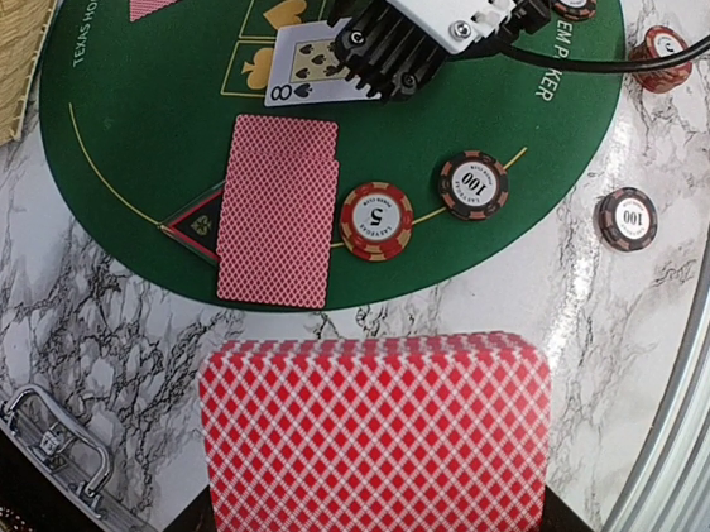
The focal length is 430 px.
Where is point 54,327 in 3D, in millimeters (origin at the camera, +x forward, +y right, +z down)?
(266, -228, 46)

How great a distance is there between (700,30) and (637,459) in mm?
336

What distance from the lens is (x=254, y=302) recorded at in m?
0.25

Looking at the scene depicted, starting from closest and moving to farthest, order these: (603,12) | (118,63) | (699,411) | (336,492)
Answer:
(336,492) → (699,411) → (603,12) → (118,63)

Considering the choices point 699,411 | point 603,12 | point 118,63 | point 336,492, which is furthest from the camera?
point 118,63

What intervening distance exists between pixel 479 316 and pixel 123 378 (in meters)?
0.24

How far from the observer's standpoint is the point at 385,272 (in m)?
0.24

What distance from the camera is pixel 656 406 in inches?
8.70

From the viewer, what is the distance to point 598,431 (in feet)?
0.74

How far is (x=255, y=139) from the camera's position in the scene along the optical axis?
0.25m

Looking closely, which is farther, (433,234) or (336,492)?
(433,234)

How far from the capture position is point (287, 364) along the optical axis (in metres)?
0.07

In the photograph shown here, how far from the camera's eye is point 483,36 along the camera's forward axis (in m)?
0.13

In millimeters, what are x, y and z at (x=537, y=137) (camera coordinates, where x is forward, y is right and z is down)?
(238, 112, -80)

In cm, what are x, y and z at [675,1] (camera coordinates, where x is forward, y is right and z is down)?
(23.4, 26.0, -21.9)

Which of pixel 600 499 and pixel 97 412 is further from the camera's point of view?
pixel 97 412

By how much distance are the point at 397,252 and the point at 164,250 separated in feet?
0.49

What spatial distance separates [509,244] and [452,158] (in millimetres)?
60

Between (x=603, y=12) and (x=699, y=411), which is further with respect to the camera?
(x=603, y=12)

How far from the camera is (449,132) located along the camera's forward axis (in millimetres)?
244

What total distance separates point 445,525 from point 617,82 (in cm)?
29.2

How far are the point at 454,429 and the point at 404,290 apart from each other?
18.0 centimetres

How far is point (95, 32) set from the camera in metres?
0.28
